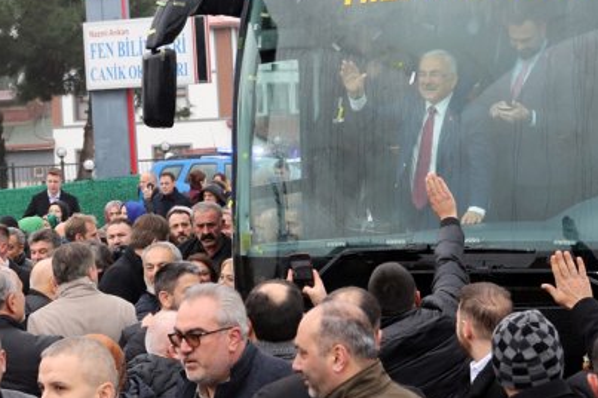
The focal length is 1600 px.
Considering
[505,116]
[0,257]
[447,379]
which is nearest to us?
[447,379]

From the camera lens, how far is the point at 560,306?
768cm

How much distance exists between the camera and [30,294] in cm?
979

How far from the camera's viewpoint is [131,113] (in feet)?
103

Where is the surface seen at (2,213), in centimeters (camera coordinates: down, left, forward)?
(27, 571, 3089)

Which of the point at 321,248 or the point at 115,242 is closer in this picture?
the point at 321,248

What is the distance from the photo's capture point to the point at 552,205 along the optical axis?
776cm

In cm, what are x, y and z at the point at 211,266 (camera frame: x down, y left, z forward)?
(48, 62, 1135)

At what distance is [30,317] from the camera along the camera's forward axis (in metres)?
8.47

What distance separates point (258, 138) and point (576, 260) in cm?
199

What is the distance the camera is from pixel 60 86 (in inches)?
2053

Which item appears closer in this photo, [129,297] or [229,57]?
[129,297]

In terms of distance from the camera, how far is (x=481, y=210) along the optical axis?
25.9 feet

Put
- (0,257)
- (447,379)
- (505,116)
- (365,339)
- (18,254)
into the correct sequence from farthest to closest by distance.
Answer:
(18,254) → (0,257) → (505,116) → (447,379) → (365,339)

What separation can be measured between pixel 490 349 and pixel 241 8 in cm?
425

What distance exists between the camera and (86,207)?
3047 cm

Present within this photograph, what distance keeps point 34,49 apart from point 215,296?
4548 cm

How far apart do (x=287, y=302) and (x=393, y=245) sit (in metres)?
1.68

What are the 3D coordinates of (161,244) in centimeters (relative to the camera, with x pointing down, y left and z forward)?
(29, 87, 1015)

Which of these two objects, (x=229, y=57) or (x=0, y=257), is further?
(x=229, y=57)

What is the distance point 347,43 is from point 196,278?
1.46 m

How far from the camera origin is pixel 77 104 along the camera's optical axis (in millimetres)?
79926

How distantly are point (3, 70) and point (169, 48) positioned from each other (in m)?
43.0
